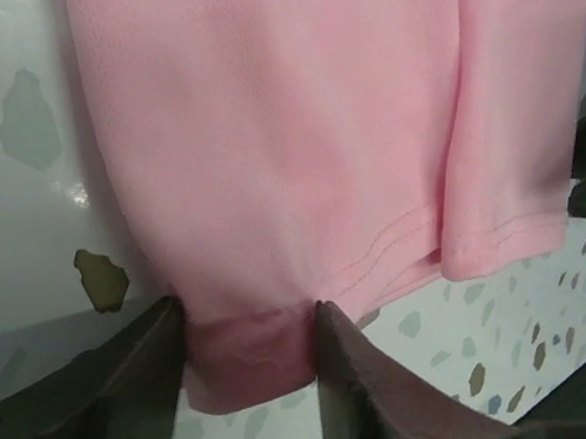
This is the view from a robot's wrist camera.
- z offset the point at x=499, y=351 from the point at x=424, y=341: 52 mm.
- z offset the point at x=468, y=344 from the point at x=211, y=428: 99 mm.
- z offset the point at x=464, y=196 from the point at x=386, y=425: 136 mm.
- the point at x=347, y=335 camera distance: 111 mm.
